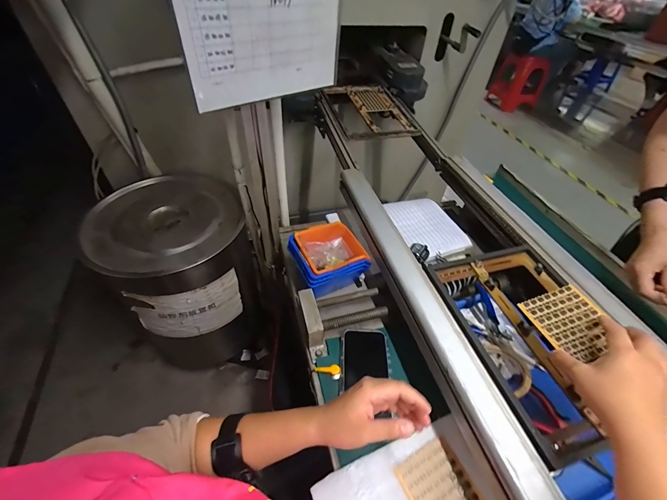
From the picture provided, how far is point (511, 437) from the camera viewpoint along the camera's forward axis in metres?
0.347

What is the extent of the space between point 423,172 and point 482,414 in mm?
1284

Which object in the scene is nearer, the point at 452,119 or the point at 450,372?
the point at 450,372

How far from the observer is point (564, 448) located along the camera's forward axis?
344mm

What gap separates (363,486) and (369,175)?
1183mm

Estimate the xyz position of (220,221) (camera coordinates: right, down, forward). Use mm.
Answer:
(-321, -81, 857)

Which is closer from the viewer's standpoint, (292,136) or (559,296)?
(559,296)

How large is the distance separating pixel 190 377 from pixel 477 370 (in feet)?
3.860

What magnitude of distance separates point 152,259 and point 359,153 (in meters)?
0.865

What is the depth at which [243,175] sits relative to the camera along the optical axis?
644 millimetres

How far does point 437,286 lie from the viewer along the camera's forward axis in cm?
50.4

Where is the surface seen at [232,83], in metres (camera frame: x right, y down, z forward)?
(-0.121, -0.200, 0.364)

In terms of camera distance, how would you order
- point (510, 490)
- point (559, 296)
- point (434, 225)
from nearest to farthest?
point (510, 490)
point (559, 296)
point (434, 225)

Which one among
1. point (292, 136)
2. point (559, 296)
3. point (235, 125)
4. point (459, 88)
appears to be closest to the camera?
point (559, 296)

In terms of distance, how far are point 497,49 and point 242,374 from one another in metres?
1.584

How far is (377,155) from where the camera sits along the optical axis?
1.305 m

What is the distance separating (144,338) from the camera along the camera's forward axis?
1229mm

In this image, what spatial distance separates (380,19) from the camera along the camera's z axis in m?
0.918

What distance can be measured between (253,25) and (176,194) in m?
0.727

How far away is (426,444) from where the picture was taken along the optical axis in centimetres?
43.1

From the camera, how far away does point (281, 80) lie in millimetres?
404

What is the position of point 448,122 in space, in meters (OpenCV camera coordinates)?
(0.499, -0.554, 1.320)

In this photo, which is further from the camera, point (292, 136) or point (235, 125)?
point (292, 136)
